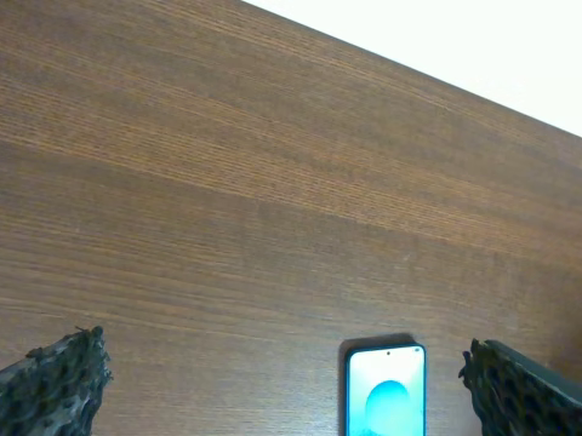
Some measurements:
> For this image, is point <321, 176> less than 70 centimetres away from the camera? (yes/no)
yes
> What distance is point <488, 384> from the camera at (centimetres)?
8.6 centimetres
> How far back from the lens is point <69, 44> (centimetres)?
26.2 centimetres
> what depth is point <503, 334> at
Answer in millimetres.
385 millimetres
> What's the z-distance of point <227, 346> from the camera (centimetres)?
29.1 centimetres
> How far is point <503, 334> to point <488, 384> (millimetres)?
351 millimetres
